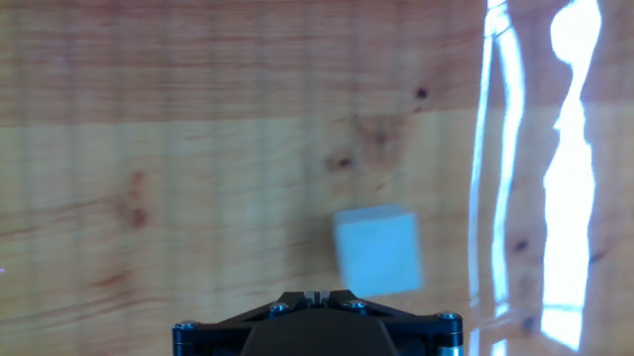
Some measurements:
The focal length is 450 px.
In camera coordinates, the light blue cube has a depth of thirty-four centimetres.
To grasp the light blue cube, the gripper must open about six centimetres.
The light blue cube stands six centimetres high.
